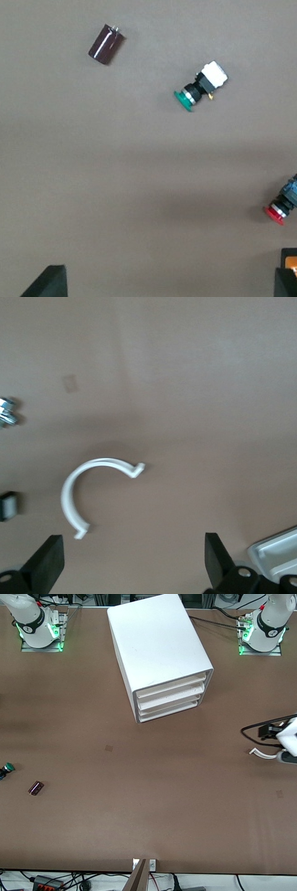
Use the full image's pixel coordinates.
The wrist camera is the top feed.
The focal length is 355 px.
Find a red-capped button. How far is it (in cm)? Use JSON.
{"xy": [288, 199], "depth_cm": 54.1}
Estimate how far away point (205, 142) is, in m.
0.55
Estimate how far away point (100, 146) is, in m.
0.56
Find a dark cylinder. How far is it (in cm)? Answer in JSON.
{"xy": [106, 44], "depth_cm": 50.8}
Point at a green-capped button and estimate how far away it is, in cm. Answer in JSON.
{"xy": [200, 89], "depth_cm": 51.8}
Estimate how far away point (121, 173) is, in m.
0.56
